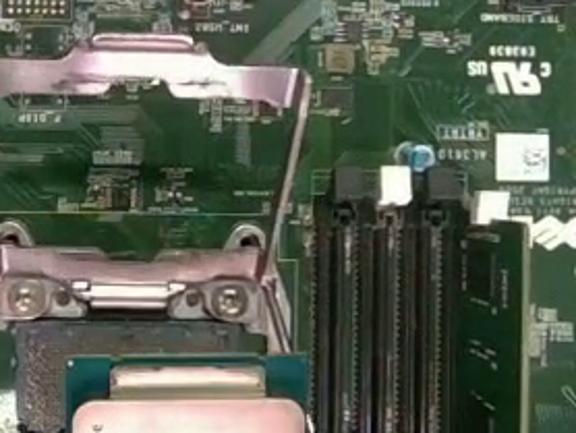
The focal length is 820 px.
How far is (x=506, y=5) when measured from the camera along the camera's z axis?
8.22 inches

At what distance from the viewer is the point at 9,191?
18.6 cm

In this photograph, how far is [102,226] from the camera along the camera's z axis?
192mm

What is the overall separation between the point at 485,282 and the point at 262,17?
79 mm

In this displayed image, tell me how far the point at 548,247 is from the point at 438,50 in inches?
2.17

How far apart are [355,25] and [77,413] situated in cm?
11.1

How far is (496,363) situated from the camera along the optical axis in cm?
18.7

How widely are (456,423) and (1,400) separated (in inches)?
4.20

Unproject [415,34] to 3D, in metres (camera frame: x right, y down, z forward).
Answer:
(0.030, -0.045, 0.205)

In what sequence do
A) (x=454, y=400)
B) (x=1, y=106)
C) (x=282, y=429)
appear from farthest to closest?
(x=454, y=400) → (x=1, y=106) → (x=282, y=429)

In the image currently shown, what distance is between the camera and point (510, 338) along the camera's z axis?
18.2cm

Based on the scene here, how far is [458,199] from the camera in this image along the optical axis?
0.650 ft

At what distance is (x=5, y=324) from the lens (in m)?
0.185

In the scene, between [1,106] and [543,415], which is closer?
[1,106]

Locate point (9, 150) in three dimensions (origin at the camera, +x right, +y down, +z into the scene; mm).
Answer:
(-65, -15, 186)

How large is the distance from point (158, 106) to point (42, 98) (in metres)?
0.028

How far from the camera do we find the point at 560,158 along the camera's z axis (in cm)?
21.4

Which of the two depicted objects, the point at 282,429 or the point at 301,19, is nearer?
the point at 282,429

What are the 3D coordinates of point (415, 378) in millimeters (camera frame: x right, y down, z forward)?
(29, 38, 206)

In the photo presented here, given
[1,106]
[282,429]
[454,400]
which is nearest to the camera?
[282,429]

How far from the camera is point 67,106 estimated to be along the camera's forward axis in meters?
0.188

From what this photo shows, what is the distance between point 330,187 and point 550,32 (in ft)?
0.233

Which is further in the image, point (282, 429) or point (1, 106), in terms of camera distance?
point (1, 106)
